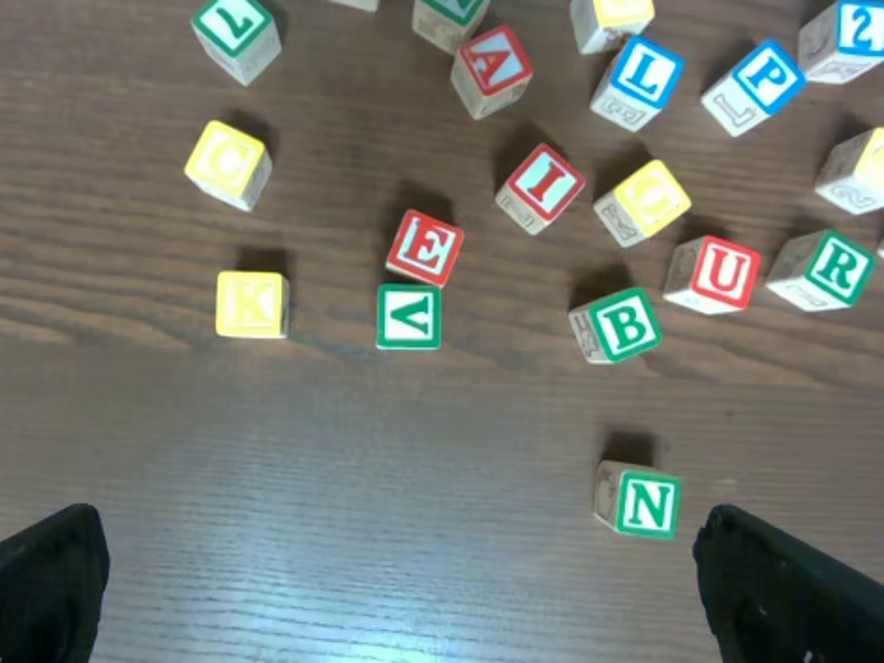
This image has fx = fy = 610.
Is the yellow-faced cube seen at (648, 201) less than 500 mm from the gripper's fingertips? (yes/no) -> yes
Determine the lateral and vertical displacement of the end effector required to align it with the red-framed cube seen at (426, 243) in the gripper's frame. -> Go 15 mm right and 22 mm down.
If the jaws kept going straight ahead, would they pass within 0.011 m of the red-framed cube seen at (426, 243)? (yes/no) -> no
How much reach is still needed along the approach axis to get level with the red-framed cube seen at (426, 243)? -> Something like 211 mm.
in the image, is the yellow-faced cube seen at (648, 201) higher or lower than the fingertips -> In the image, the yellow-faced cube seen at (648, 201) appears higher than the fingertips.
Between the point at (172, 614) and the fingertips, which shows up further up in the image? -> The fingertips are further up in the image.
